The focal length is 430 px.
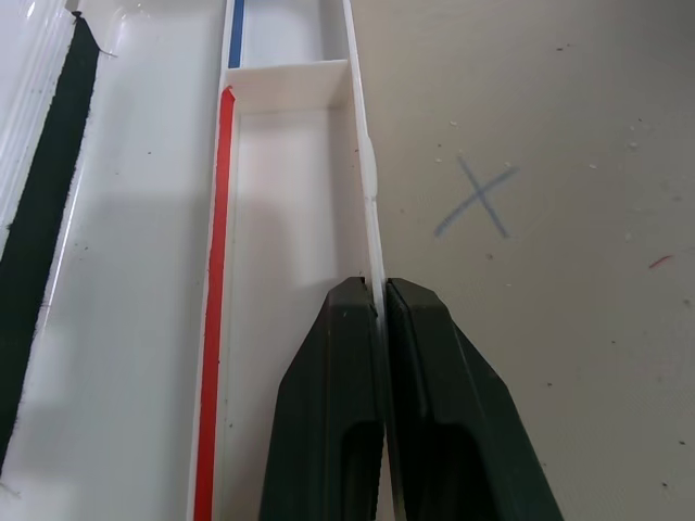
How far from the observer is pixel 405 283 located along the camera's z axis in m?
0.10

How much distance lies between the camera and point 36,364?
0.10m

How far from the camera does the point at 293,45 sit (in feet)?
0.45

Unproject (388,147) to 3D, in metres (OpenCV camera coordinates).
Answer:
(0.011, -0.032, 0.119)

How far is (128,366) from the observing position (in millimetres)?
101

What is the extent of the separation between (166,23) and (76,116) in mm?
52

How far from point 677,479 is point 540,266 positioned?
5.3 centimetres

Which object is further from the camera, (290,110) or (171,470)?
(290,110)

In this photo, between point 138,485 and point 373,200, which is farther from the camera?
point 373,200

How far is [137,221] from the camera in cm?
11.6

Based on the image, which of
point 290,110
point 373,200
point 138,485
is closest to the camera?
point 138,485

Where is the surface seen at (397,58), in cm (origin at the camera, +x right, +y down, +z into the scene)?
(1.5, -6.2, 13.1)

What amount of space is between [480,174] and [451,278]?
1.32 inches

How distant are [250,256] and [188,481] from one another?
54 millimetres

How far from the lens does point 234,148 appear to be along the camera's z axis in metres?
0.13

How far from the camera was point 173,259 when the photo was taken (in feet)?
0.37

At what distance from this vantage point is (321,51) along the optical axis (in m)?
0.14

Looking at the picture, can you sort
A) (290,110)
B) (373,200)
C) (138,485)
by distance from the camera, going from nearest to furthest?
1. (138,485)
2. (373,200)
3. (290,110)

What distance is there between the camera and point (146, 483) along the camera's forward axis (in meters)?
0.09

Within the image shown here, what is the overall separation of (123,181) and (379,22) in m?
0.09

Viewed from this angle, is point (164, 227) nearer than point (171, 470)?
No

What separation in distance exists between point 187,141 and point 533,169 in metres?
0.10

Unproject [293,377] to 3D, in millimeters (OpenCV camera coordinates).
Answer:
(-8, 18, 67)
